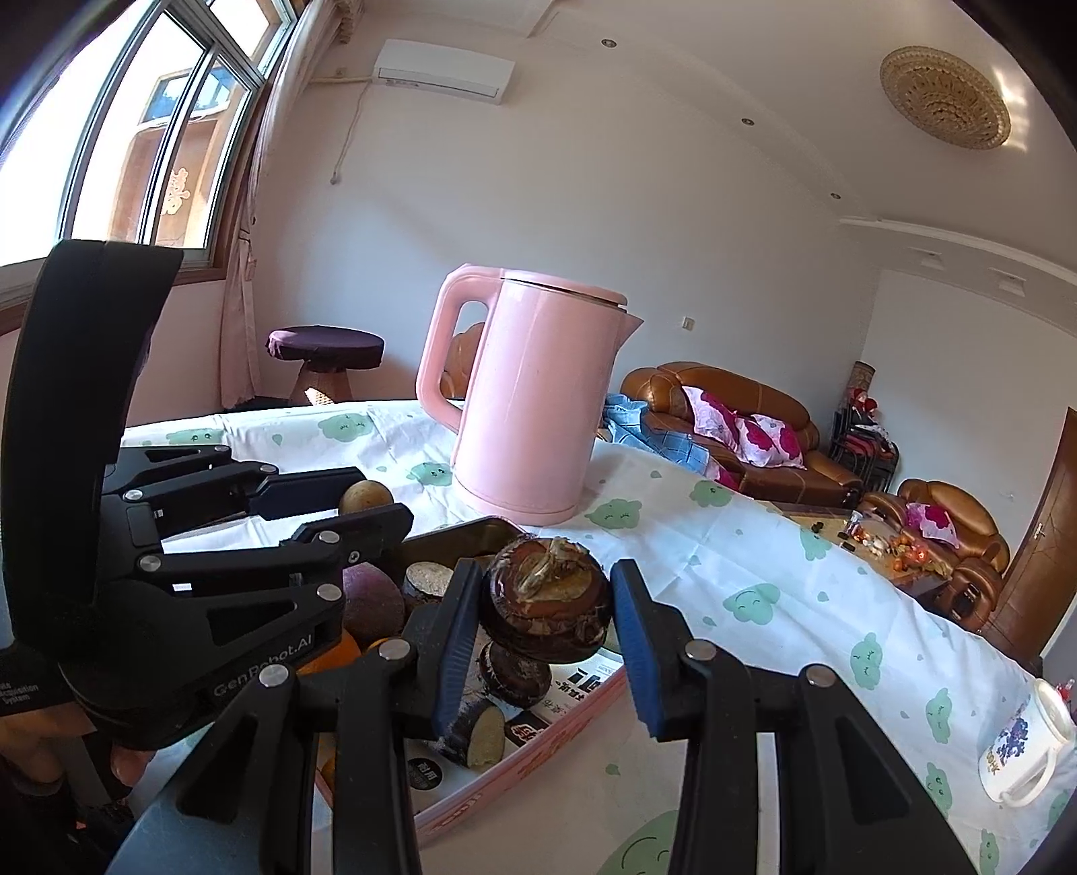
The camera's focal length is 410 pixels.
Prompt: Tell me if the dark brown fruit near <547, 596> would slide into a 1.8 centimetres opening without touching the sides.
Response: no

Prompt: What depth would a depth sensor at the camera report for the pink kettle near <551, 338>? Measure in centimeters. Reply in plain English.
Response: 34.0 centimetres.

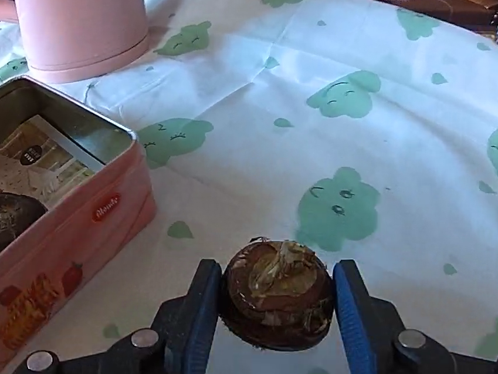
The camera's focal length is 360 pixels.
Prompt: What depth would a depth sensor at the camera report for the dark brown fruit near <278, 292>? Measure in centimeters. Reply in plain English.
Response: 10.5 centimetres.

